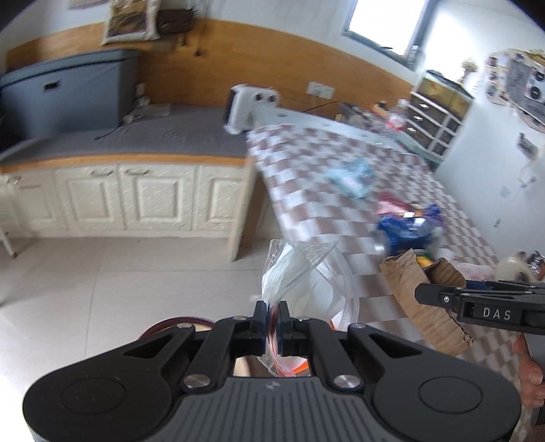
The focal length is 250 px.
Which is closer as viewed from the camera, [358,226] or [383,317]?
[383,317]

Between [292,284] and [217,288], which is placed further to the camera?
[217,288]

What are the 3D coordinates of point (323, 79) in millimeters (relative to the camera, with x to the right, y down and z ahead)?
(311, -1028, 1278)

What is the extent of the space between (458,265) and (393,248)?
17.2cm

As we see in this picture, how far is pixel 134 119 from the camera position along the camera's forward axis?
3.213 ft

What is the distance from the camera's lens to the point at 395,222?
1.233 ft

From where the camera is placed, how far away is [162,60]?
97.8 centimetres

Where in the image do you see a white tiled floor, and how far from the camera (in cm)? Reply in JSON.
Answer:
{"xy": [102, 289], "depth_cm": 94.4}

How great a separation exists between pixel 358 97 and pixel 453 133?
0.666 m

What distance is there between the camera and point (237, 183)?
3.572 ft

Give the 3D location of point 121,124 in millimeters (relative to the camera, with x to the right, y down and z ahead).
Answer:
(-698, -573, 924)

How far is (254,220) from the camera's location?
3.907ft

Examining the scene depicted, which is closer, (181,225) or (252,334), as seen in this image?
(252,334)

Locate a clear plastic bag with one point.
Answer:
(306, 282)

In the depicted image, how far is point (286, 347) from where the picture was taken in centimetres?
10.2

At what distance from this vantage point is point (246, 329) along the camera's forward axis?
0.351ft

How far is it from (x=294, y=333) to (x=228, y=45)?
1.468 meters

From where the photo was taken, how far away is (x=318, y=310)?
156mm

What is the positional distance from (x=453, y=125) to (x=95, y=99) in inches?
71.96
